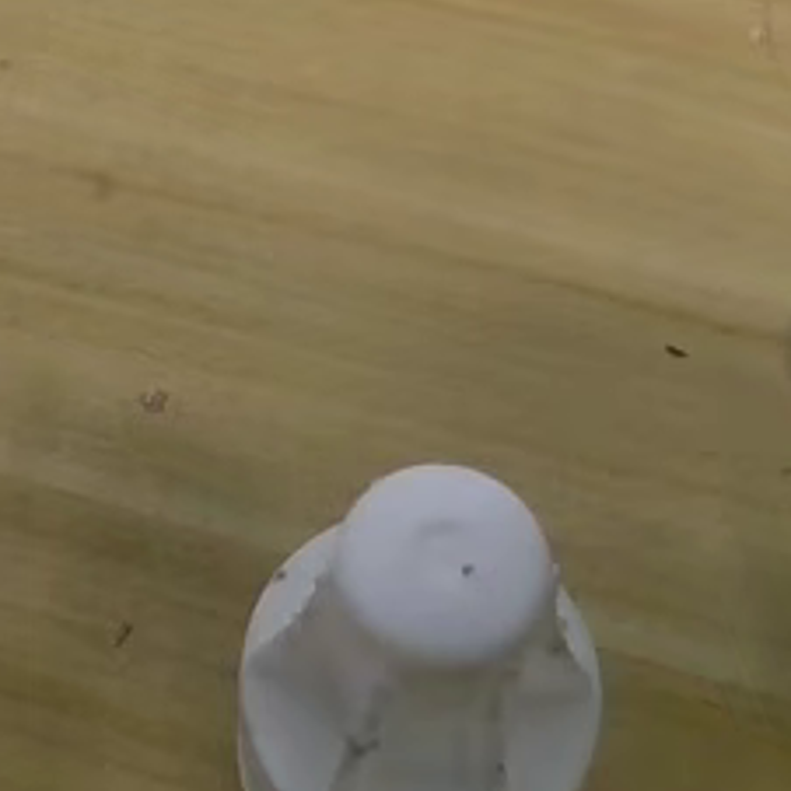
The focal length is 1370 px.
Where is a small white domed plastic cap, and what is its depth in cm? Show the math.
Location: (418, 691)
Edge pixels: (239, 696), (603, 696)
Span in pixels = 603 - 239 = 364 px
Actual span ~ 2.6 cm
Depth = focal length * actual span / span in pixels = 1370 * 2.6 / 364 = 9.8 cm
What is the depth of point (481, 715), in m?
0.09
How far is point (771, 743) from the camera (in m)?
0.11
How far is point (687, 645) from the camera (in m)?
0.11
